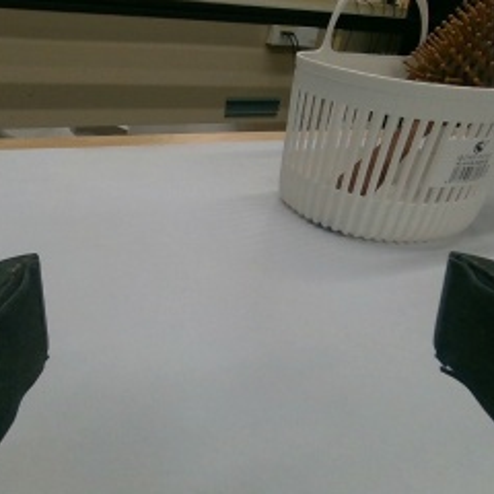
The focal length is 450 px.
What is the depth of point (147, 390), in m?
0.174
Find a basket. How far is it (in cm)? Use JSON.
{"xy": [398, 143], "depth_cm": 25.6}
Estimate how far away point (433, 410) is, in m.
0.177
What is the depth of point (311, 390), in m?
0.180
